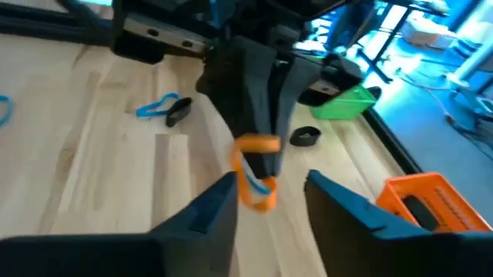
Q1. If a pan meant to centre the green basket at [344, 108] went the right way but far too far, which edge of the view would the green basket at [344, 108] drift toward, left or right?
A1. Left

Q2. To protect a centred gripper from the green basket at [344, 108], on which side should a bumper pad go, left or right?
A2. Right

